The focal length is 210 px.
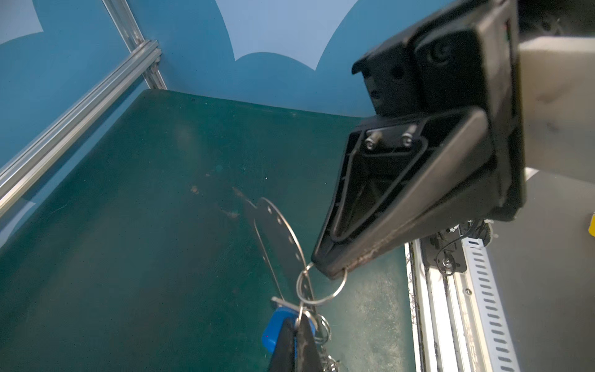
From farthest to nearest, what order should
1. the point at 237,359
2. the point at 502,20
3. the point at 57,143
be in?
the point at 57,143 > the point at 237,359 > the point at 502,20

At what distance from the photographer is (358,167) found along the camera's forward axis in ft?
0.40

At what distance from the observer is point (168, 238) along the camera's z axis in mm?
382

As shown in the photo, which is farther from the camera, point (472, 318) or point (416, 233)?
point (472, 318)

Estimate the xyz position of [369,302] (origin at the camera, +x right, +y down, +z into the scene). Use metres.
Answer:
(0.126, 0.151, 0.345)

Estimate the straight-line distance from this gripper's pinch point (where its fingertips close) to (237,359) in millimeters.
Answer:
269

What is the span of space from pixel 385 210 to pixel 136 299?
400 mm

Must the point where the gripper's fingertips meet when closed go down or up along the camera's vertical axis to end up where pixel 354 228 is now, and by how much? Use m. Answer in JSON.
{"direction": "up", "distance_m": 0.040}

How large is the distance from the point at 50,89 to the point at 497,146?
26.43 inches

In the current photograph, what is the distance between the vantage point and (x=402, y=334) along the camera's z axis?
0.32m

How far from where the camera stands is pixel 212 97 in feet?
1.95

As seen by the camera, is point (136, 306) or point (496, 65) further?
point (136, 306)

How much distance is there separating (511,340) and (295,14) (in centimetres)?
68.7

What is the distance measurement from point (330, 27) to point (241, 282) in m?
0.53

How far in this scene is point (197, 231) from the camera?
39.1 centimetres

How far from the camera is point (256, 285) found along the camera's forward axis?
348mm

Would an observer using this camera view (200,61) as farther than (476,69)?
Yes

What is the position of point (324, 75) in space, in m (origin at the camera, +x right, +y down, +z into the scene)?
(0.081, -0.311, 0.535)

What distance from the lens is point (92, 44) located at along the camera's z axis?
0.46m

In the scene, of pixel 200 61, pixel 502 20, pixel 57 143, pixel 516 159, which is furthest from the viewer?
pixel 200 61

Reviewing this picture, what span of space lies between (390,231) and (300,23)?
537 mm

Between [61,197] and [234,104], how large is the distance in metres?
0.42

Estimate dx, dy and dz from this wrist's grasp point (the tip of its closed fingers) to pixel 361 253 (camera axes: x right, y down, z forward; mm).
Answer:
(32, -30, 2)

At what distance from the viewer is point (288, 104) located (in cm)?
61.8

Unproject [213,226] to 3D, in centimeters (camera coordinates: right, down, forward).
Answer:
(-15.1, 3.9, 39.6)

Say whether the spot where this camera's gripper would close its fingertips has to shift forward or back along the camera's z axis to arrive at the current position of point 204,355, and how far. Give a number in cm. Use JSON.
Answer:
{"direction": "forward", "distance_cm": 20.4}

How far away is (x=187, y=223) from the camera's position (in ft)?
1.31
